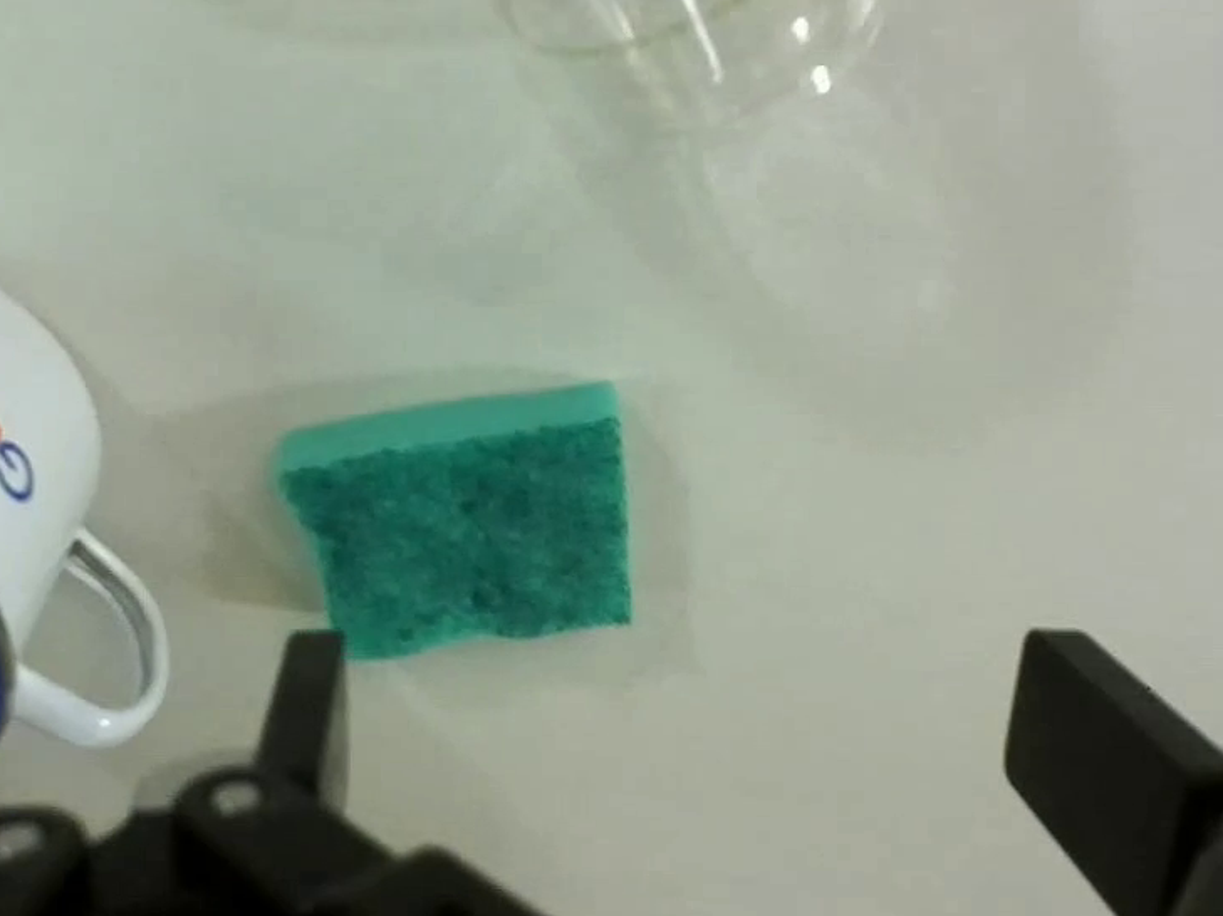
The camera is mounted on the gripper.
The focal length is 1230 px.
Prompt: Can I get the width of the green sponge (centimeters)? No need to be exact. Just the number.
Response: 8

